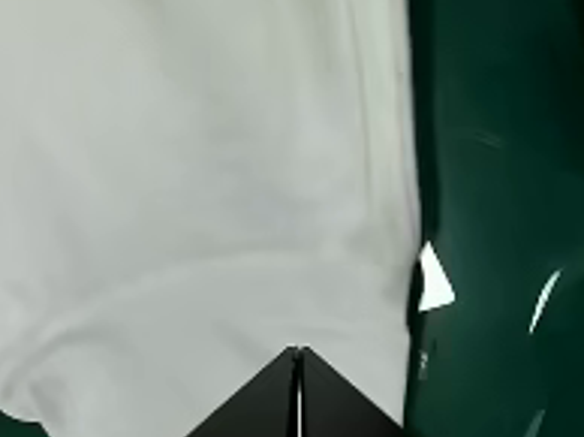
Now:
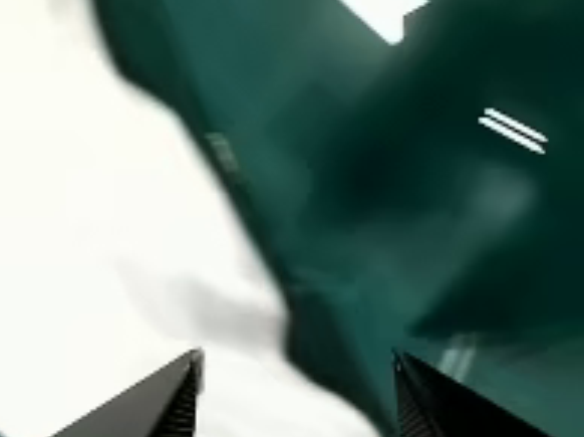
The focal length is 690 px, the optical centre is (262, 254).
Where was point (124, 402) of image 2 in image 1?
on the gripper
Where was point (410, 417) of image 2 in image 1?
on the gripper
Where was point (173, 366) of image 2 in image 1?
on the gripper
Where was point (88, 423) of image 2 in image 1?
on the gripper
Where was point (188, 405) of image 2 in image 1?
on the gripper
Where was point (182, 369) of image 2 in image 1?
on the gripper
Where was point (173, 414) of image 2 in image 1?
on the gripper
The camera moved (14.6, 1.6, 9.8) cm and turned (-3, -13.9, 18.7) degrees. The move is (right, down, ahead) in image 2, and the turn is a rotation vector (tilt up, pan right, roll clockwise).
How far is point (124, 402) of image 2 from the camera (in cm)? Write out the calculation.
Same point in image 1: it moves with the camera, so can't triangulate
Estimated depth ≈ 13.4 cm
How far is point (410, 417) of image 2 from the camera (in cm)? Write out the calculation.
Same point in image 1: it moves with the camera, so can't triangulate
Estimated depth ≈ 15.5 cm
